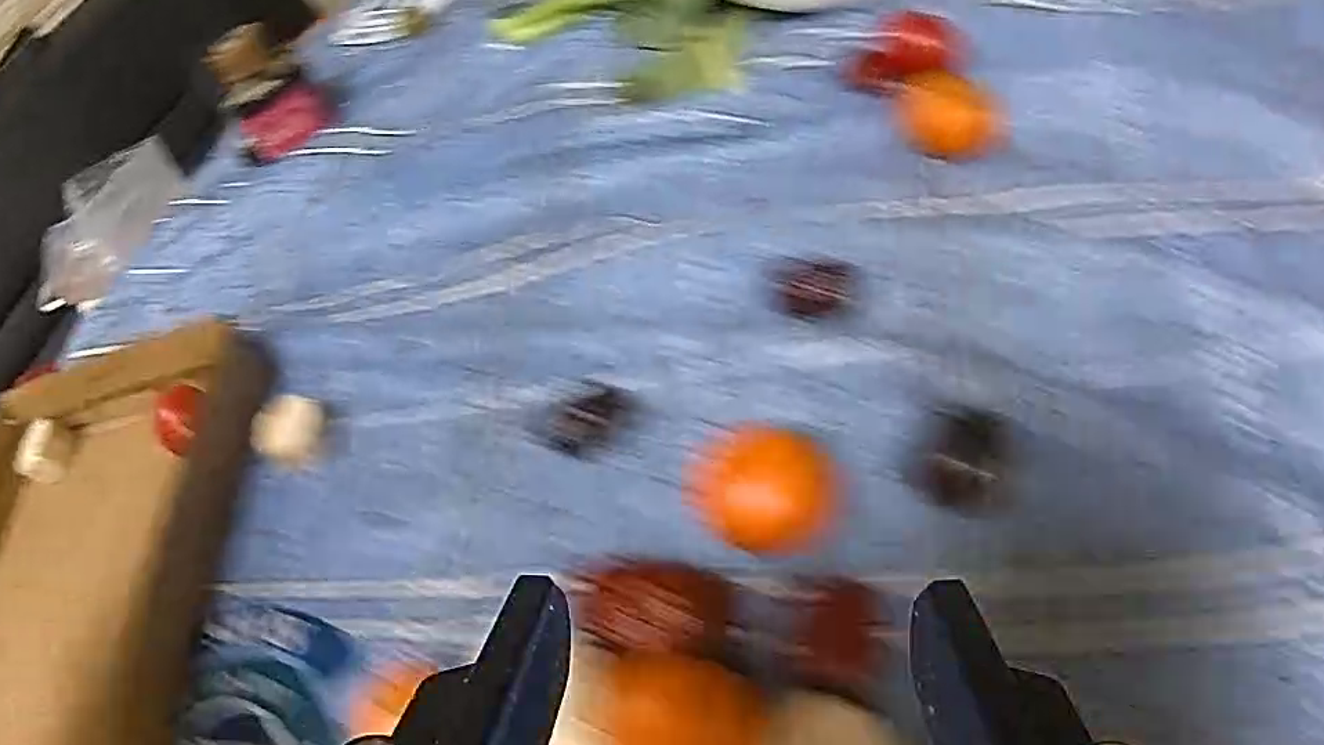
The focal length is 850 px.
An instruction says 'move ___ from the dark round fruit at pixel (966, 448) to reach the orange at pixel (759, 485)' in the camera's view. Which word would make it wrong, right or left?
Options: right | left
right
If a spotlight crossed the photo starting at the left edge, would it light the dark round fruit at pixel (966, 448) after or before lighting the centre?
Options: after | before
after
